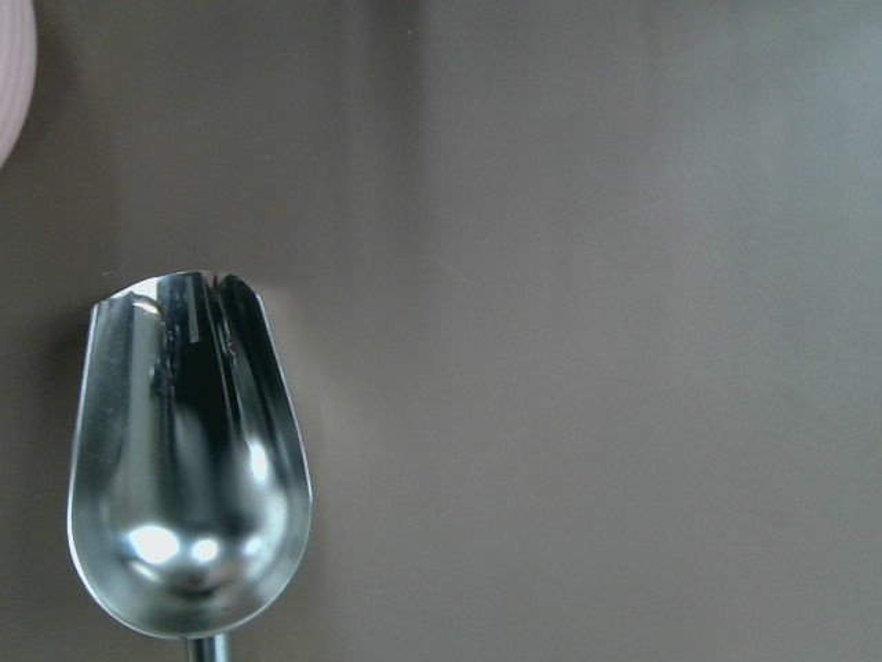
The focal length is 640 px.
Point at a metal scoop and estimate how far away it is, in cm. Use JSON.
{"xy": [190, 497], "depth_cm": 26.6}
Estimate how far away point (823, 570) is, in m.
0.313
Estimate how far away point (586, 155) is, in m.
0.289
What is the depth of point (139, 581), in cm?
25.9
